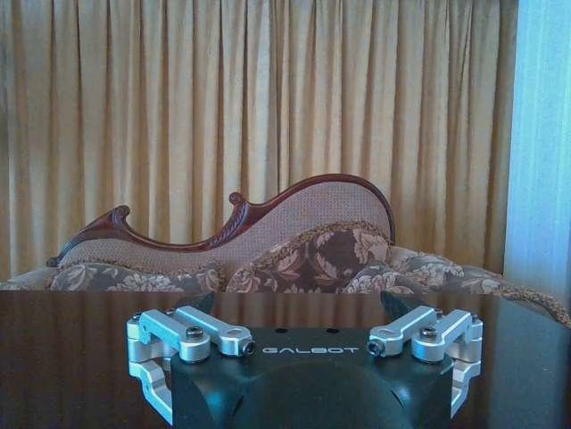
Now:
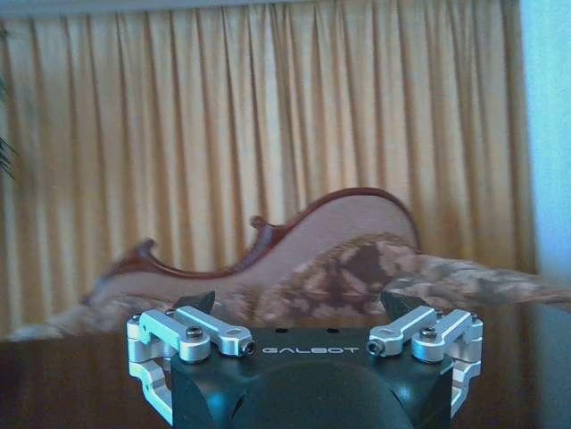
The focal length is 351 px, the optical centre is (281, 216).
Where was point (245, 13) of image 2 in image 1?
out of view
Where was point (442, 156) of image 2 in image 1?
[426, 152]
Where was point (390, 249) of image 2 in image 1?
[364, 238]
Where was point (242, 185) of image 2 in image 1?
[224, 160]
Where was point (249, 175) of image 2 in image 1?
[232, 151]
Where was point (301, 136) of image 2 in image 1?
[289, 117]
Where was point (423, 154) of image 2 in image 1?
[408, 148]
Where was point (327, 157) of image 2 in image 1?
[313, 141]
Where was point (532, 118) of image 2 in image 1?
[515, 123]
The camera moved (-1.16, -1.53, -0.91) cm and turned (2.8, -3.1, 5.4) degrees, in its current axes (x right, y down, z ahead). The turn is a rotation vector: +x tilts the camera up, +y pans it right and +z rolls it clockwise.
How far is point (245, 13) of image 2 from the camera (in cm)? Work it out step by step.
In image 1: out of view, so can't triangulate
Depth by eye ~ 226.1 cm
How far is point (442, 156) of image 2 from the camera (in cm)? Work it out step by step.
In image 1: (426, 152)
Lens distortion: small
With the camera's turn undone = (426, 152) rotated by (-2.8, 3.1, -5.4) degrees = (441, 154)
Parallax in y = 154 - 156 = -2 px, too small to triangulate
Depth by eye ~ 232.8 cm
